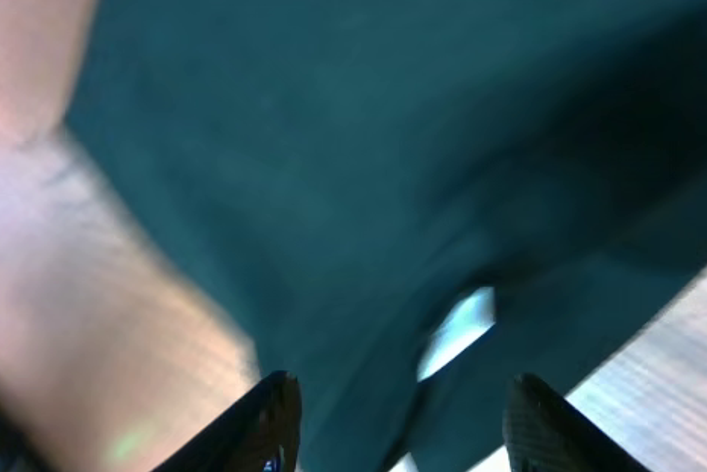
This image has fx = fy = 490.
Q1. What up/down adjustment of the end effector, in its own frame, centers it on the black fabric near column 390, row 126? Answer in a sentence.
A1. Viewed through the wrist-mounted camera, the black fabric near column 390, row 126 is displaced vertically from the gripper's boresight by 0.025 meters up.

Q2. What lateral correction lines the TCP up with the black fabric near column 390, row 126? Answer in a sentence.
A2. Laterally, the black fabric near column 390, row 126 lies away from the gripper tips by 0.004 meters to the left.

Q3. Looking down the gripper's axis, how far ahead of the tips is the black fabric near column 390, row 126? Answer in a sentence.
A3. Looking down the gripper's axis, the fingertips are behind the black fabric near column 390, row 126 by 0.111 meters.

